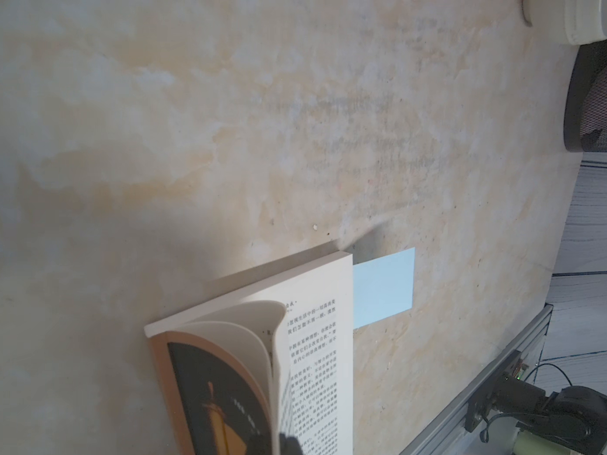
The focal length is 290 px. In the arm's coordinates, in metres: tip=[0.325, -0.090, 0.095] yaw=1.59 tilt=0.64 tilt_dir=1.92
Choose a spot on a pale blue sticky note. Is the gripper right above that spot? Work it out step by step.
Pale blue sticky note: at (384, 277)
Spot straight below the gripper: (183, 346)
Offset right in the picture ~ 0.185 m
Offset up in the picture ~ 0.000 m
Picture right, in the arm's axes = (cos(yaw), sin(yaw)) = (cos(1.59), sin(1.59)) = (-0.019, 1.000)
Picture up, in the arm's axes = (-sin(yaw), cos(yaw)) = (-1.000, -0.019)
Move = offset right * picture right + offset up * picture up = 0.185 * (-0.019, 1.000) + 0.000 * (-1.000, -0.019) = (-0.004, 0.185) m
Target = tip + move = (0.325, -0.090) + (-0.004, 0.185) = (0.321, 0.095) m
Distance to move = sqrt((-0.004)**2 + 0.185**2) = 0.185 m
Lined up (within 0.02 m)? 0.185 >= 0.02, so no
